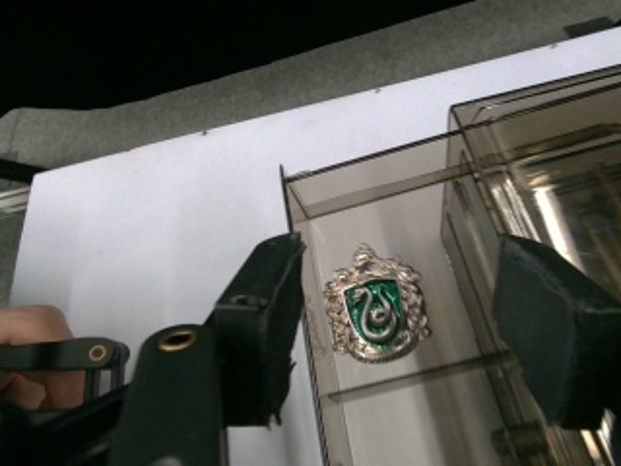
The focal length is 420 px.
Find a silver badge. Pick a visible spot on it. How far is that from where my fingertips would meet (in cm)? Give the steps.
Where the fingertips would meet: pixel (389, 257), depth ≈ 11.2 cm
Silver badge: pixel (375, 305), depth ≈ 14.4 cm
Forward = object depth − fingertip depth = 14.4 − 11.2 = 3.2 cm
Right of the fingertips ≈ -0.2 cm
Down from the fingertips ≈ 1.8 cm
Total distance = √(forward² + right² + down²) = √(3.2² + (-0.2)² + 1.8²) = 3.7 cm
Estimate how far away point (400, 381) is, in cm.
21.0
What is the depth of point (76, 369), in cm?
13.5
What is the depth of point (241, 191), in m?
0.274
